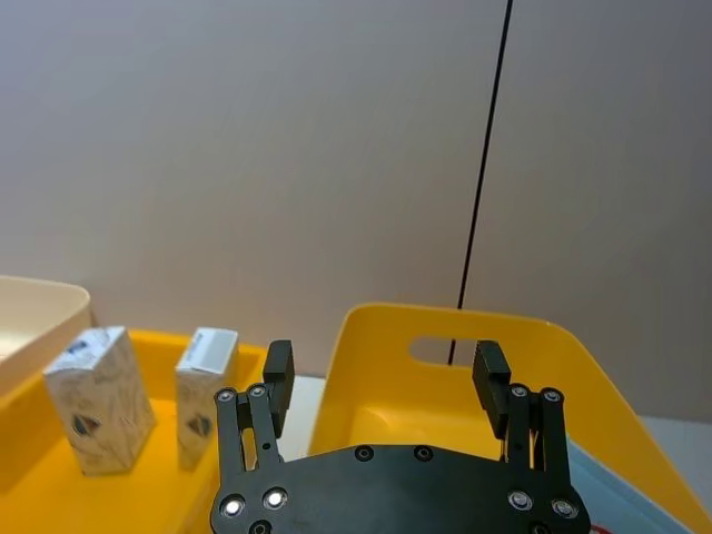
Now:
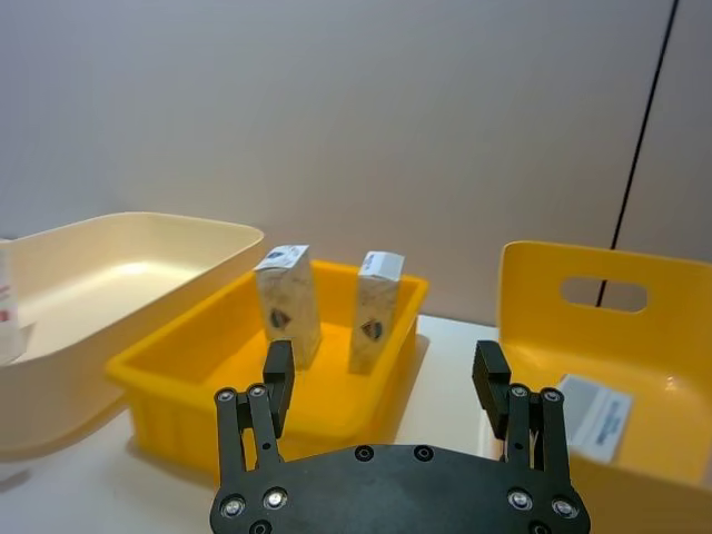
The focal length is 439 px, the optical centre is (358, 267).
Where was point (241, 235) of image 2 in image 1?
[65, 296]
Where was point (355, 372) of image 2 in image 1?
[185, 468]
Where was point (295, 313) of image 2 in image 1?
[104, 416]
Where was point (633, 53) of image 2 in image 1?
[464, 114]
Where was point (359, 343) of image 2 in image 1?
[187, 439]
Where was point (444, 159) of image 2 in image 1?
[286, 214]
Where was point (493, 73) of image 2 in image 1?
[330, 126]
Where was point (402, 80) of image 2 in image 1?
[233, 128]
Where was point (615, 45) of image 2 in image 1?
[447, 104]
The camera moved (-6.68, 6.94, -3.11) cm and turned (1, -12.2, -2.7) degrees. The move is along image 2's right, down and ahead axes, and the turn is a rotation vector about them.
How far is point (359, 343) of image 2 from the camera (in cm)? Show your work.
In image 1: (187, 439)
Lens distortion: small
Corrected for the turn = (187, 439) rotated by (-1, 12.2, 2.7) degrees = (280, 432)
Shift in y = 432 - 343 = 89 px
Pixels from centre = 432 - 267 = 165 px
Depth = (focal length * move down - pixels from centre * move ahead) / shift = (439 * 6.94 - 165 * (-3.11)) / 89 = (3046.66 - (-513.15)) / 89 = 3559.81 / 89 = 40.0 cm
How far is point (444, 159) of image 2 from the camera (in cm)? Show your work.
In image 1: (286, 214)
Lens distortion: small
Corrected for the turn = (286, 214) rotated by (-1, 12.2, 2.7) degrees = (383, 221)
Shift in y = 221 - 159 = 62 px
Pixels from centre = 221 - 267 = -46 px
Depth = (focal length * move down - pixels from centre * move ahead) / shift = (439 * 6.94 - (-46) * (-3.11)) / 62 = (3046.66 - 143.06) / 62 = 2903.6 / 62 = 46.8 cm
